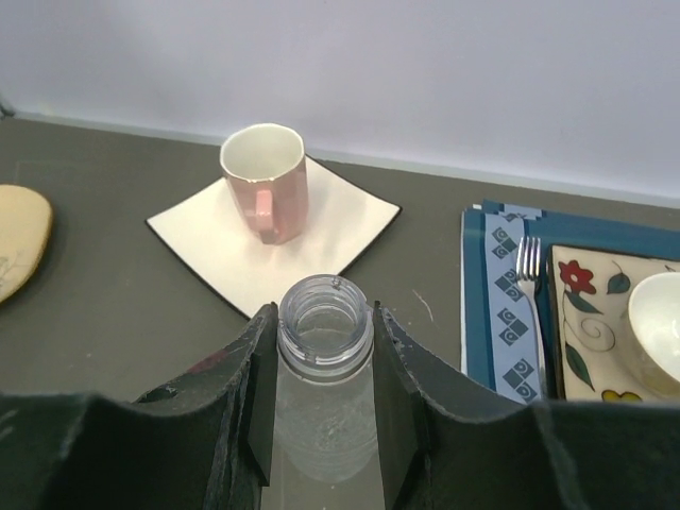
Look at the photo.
1.3 meters — is the surface at 111,107 closer than that to the camera?
Yes.
For this image, determine the depth of the surface at 470,405. (Unit: m)
0.068 meters.
Distance of the surface at 389,443 relative to the surface at 585,132 (m)?
0.530 meters.
